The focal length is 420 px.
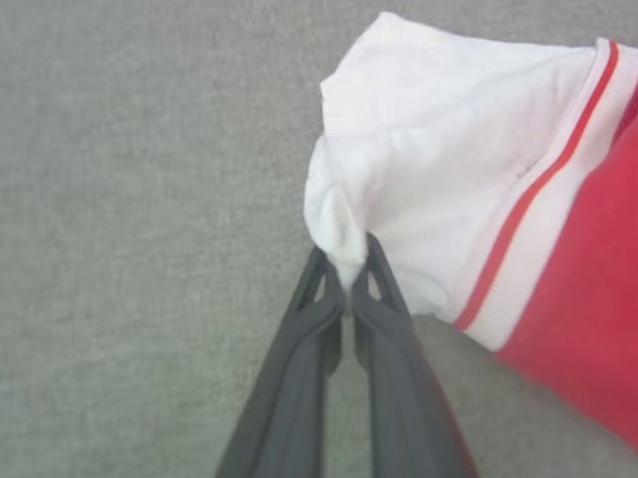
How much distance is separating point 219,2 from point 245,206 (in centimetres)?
10.9

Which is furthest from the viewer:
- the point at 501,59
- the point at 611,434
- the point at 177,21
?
the point at 177,21

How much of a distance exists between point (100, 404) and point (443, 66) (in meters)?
0.168

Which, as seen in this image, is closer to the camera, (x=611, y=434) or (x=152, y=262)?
(x=611, y=434)

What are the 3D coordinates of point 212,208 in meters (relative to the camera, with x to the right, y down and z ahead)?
(-0.039, -0.012, 0.160)

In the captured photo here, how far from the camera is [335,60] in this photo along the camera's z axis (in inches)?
6.93

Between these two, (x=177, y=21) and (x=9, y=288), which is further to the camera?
(x=177, y=21)

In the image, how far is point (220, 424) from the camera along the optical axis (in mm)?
139

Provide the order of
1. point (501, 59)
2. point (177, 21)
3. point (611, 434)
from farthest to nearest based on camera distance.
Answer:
point (177, 21)
point (501, 59)
point (611, 434)

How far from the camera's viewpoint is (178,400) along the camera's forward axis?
0.142 meters

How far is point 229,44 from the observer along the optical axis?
18.6cm

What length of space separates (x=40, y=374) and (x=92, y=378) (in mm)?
18

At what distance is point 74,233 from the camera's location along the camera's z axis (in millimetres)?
163

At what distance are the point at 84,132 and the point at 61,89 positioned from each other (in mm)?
28

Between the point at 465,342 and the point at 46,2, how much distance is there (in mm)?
250

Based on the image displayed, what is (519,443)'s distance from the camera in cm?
13.0

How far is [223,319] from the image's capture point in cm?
14.7

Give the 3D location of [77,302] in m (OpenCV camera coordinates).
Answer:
(-0.083, 0.022, 0.155)

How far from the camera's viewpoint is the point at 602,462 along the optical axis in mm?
127

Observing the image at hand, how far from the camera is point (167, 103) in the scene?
179 mm

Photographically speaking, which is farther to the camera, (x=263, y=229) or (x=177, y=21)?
(x=177, y=21)

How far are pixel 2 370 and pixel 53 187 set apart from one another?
0.067 m

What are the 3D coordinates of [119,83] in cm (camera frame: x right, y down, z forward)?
(-8.5, -6.7, 18.5)
